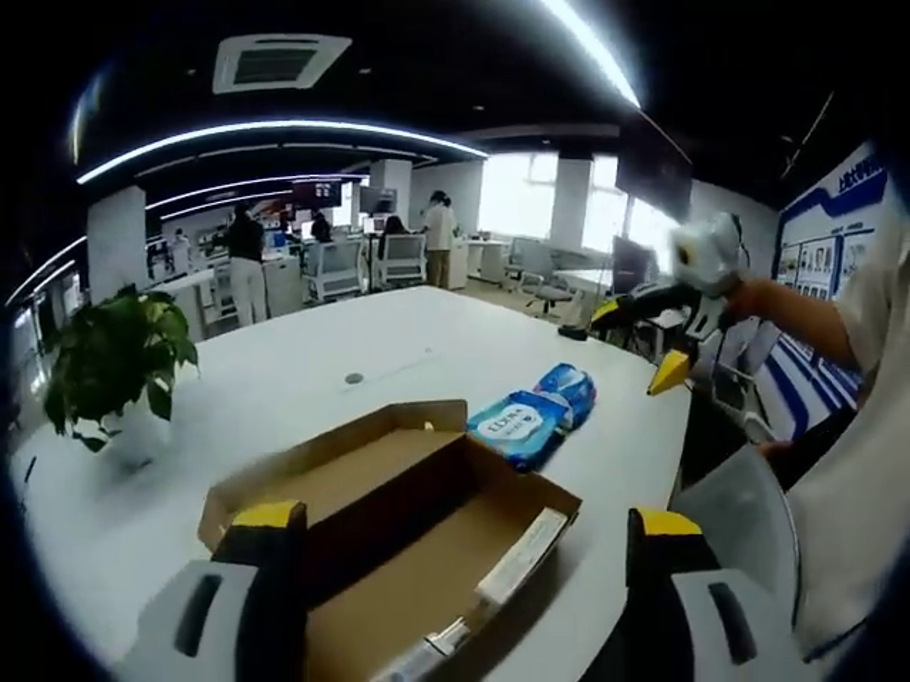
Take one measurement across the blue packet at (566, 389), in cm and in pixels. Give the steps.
Real size ≈ 11.0 cm
Endpoints: (552, 370), (587, 417)
Size in the image = √((587 − 552)² + (417 − 370)²) = 59 px
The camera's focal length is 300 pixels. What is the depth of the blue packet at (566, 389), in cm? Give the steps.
Distance = focal length × real size / size in the image = 300 × 11.0 / 59 = 55.9 cm
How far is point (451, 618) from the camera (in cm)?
21.1
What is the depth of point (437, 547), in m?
0.287
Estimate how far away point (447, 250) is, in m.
3.562
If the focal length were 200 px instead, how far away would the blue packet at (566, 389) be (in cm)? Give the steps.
Distance = focal length × real size / size in the image = 200 × 11.0 / 59 = 37.3 cm
